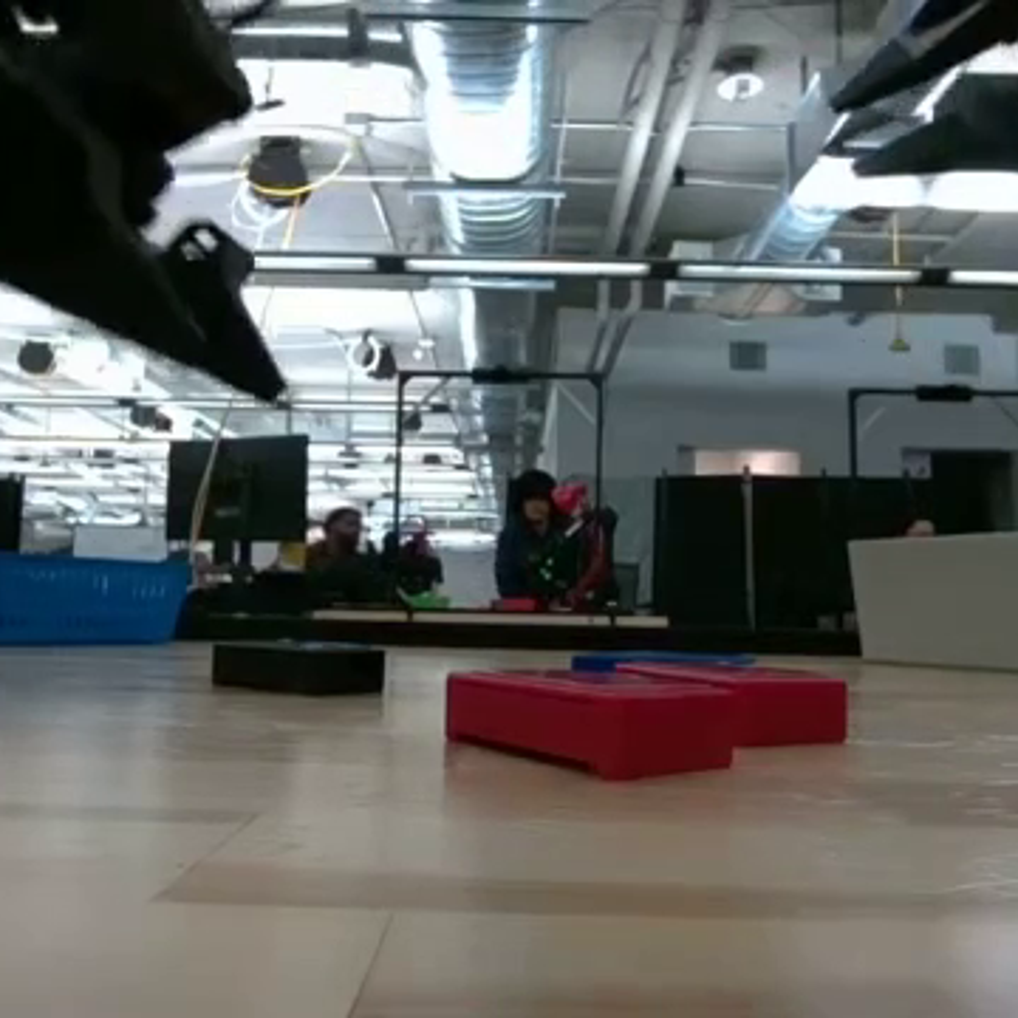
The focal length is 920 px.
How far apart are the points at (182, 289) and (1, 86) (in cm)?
10.8
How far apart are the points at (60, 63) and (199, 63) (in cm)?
4.6
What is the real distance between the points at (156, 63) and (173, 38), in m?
0.011
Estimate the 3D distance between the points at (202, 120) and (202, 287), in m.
0.063
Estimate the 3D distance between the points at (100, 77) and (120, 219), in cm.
6.6
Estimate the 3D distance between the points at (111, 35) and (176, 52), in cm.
2.5
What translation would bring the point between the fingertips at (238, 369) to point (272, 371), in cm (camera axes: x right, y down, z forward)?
0.4, -0.4, 3.1
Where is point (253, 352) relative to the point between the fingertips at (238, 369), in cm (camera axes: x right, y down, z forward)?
-0.4, -1.2, 3.4
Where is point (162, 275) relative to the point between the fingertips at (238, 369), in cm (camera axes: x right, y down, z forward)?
-1.5, -2.5, -3.4
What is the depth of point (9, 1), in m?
0.397
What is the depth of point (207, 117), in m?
0.358
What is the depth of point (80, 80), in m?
0.320
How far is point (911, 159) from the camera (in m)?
0.409
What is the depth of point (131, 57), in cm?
31.7
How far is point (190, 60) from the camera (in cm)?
32.6
